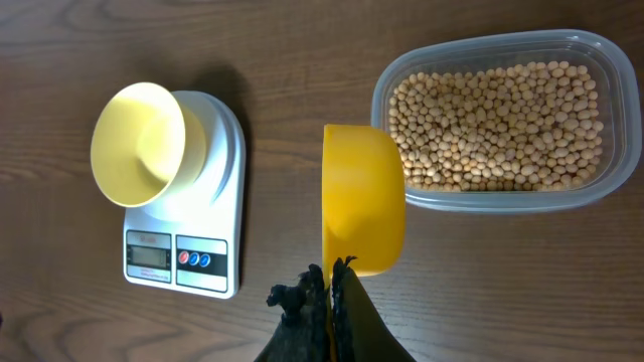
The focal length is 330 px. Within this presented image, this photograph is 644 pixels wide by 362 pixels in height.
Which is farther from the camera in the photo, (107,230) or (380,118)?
(107,230)

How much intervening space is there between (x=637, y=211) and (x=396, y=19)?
0.26 metres

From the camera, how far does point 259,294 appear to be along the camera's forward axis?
0.34 meters

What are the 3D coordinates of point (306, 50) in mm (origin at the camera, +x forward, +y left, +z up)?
(353, 13, 139)

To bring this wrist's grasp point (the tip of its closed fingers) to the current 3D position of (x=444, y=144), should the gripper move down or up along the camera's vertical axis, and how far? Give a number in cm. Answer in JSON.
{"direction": "up", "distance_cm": 6.1}

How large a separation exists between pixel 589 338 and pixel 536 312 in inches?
1.43

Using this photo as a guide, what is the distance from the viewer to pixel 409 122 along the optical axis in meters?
0.25

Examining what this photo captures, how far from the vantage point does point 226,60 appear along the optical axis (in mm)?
386

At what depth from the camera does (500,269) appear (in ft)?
0.88

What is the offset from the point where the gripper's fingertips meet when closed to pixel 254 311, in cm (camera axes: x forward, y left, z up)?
(24.3, 6.7, -10.2)

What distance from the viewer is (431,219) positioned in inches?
11.45

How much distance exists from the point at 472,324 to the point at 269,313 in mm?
190

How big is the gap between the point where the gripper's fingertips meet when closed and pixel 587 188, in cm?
19.6

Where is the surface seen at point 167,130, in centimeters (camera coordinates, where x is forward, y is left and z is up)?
(34.4, 16.0, 5.2)

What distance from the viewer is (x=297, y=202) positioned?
33.6cm

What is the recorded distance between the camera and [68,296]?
16.86 inches

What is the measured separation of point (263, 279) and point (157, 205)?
13.7 centimetres

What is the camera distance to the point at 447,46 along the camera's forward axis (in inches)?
9.23

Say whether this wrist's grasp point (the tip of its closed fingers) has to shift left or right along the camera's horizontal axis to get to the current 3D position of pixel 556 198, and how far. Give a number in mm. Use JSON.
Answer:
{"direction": "right", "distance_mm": 150}

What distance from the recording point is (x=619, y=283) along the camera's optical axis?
0.794 feet

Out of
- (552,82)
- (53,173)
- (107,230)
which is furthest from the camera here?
(53,173)

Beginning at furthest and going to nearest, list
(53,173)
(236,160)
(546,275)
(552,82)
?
1. (53,173)
2. (236,160)
3. (546,275)
4. (552,82)

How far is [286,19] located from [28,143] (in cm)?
44.4

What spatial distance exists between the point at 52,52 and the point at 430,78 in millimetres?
569

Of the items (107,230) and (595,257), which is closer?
(595,257)

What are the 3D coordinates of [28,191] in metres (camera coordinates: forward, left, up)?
(0.480, 0.431, -0.018)
